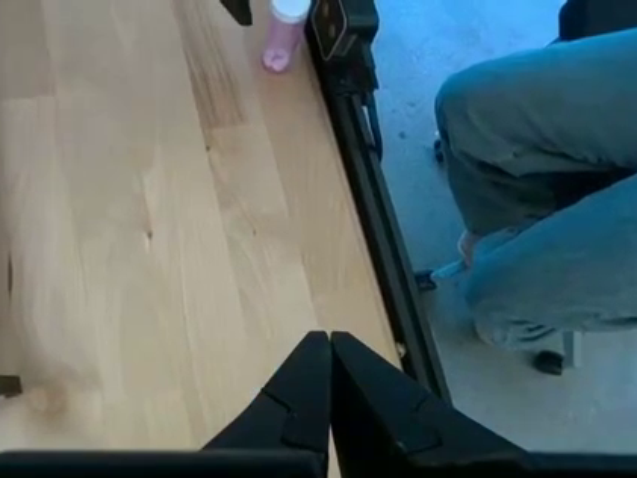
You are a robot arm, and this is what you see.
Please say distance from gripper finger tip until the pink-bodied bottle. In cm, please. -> My estimate: 31 cm.
